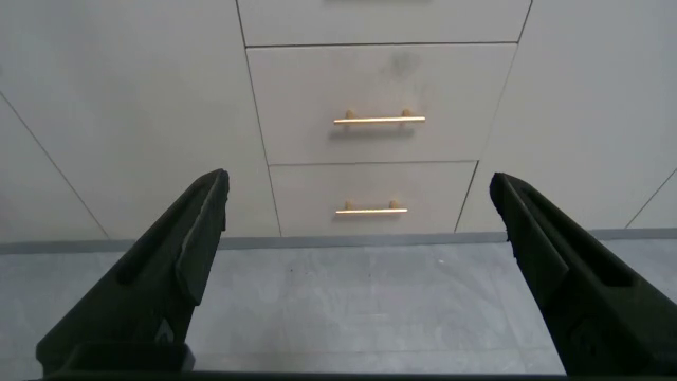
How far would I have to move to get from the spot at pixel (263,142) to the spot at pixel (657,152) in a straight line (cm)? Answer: 79.0
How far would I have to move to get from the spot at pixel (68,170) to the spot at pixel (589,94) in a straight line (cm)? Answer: 98.3
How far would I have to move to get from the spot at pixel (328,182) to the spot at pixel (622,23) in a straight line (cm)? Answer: 54.1
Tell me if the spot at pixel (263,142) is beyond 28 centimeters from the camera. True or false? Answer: True.
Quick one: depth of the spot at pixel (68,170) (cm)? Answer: 68.2
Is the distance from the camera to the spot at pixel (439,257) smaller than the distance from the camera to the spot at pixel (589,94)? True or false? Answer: False.
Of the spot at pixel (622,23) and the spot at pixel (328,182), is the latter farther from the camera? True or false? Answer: True.
